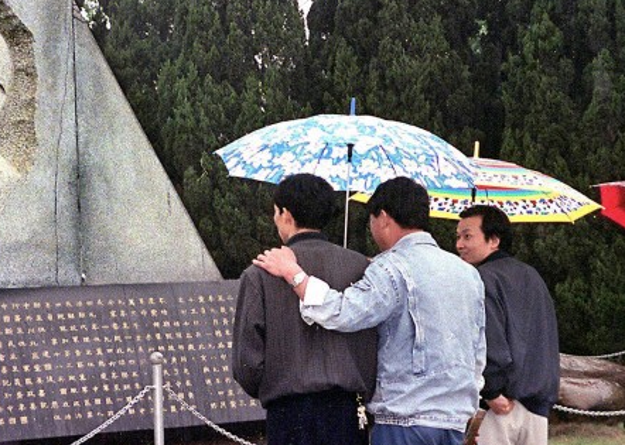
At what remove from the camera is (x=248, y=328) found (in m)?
3.60

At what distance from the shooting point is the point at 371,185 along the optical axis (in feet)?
17.7

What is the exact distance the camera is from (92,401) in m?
6.98

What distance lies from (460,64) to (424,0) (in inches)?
30.2

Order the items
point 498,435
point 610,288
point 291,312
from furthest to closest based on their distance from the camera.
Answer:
1. point 610,288
2. point 498,435
3. point 291,312

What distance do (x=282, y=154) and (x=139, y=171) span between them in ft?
9.18

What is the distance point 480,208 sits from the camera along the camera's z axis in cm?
474

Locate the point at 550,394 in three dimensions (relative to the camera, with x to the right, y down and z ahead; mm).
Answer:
(865, 628, 4644)

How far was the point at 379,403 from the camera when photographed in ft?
12.2

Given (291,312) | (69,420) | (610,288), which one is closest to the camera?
(291,312)

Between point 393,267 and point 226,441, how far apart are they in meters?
4.12

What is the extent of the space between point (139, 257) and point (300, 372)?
169 inches

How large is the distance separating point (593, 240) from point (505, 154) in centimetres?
122

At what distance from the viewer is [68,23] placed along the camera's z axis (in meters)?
7.58

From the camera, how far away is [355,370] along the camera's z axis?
11.9 ft

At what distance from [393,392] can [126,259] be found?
13.9 ft

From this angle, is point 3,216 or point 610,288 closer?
point 3,216

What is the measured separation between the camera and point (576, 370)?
973cm

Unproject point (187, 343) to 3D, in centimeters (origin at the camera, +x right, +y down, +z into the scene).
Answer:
(-74, 72, 744)

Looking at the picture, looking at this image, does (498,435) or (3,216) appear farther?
(3,216)

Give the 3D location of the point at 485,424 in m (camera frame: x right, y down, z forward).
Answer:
(0.63, 0.74, 4.65)

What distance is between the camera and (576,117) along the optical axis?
40.2 feet

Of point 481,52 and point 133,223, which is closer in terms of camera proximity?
point 133,223
